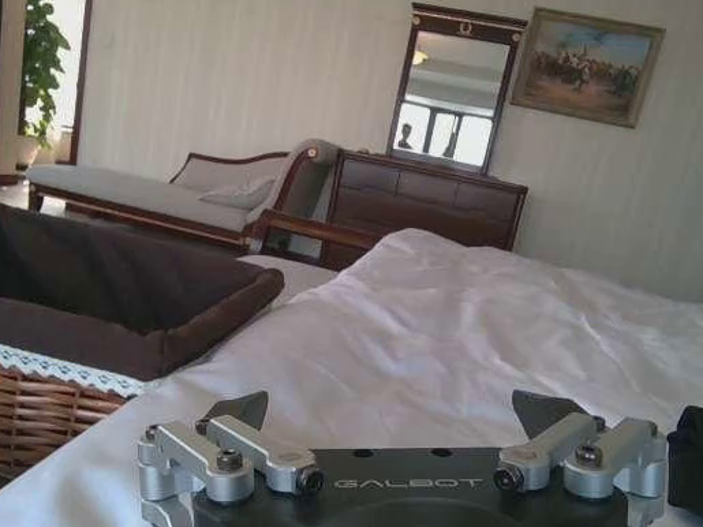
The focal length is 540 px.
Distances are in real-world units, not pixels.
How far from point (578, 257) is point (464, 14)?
67.61 inches

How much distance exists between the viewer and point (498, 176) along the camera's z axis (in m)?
3.553

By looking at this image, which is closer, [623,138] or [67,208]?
[623,138]

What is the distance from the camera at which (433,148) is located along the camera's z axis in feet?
11.741

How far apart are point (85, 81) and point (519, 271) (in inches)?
150.00

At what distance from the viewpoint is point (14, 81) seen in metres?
4.465

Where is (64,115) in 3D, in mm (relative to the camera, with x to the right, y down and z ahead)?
(-2495, -1289, 4757)

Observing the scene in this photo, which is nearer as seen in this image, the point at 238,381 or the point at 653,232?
the point at 238,381

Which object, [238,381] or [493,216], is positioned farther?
[493,216]

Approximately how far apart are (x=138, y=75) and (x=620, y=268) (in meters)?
3.598

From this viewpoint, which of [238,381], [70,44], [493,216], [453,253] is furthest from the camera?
[70,44]

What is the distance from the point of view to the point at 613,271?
11.422 ft

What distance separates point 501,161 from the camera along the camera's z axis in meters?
3.538

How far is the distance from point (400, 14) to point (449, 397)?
3.500 metres

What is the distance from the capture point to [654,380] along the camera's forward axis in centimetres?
68.7

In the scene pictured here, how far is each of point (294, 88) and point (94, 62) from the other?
4.988 ft

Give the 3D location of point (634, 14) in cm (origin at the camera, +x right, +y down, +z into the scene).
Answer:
(172.5, -152.0, 327.0)

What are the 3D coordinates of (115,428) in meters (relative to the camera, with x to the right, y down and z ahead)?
(-0.135, 0.094, 0.307)

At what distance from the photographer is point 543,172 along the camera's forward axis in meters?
3.495

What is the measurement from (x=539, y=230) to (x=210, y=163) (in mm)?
2279

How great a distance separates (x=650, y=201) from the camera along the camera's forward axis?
11.109 feet

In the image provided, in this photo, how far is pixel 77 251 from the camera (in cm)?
71.0

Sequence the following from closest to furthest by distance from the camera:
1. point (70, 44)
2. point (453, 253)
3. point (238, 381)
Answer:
point (238, 381), point (453, 253), point (70, 44)
